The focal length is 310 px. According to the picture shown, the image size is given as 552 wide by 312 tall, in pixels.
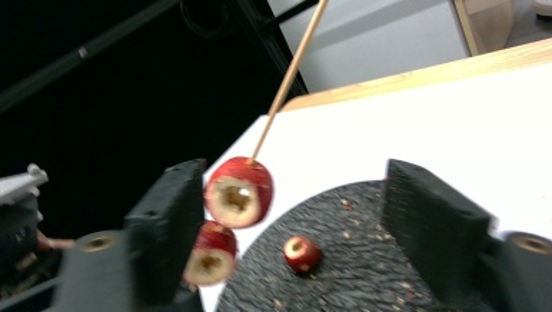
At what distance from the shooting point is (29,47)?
3.566 feet

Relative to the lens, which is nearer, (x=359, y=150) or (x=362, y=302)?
(x=362, y=302)

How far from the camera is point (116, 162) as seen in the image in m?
1.299

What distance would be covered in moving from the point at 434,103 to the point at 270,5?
159.8 cm

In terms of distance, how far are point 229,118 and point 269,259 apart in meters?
1.427

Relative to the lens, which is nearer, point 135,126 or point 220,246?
point 220,246

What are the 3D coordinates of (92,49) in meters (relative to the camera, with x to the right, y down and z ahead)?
(-0.726, -0.421, 1.203)

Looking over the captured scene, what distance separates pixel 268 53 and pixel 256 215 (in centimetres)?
162.9

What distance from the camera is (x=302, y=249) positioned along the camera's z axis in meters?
0.257

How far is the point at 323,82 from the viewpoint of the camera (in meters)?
1.953

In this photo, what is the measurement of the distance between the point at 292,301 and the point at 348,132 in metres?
0.253

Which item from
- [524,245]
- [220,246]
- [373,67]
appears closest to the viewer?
[524,245]

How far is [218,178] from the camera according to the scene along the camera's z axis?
0.440 ft

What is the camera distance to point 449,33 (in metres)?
1.412

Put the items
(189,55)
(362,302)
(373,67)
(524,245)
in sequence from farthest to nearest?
1. (373,67)
2. (189,55)
3. (362,302)
4. (524,245)

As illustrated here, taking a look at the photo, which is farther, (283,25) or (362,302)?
(283,25)

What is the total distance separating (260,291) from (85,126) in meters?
1.243

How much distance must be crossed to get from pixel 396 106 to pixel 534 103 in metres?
0.150

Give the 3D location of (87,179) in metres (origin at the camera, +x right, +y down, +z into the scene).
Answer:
(-0.763, 0.096, 1.229)

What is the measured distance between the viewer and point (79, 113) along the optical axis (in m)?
1.206

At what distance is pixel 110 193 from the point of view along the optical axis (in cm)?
128.4

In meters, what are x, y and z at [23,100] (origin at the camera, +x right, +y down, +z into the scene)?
(-0.906, -0.198, 1.081)

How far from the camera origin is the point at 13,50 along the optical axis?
3.478ft
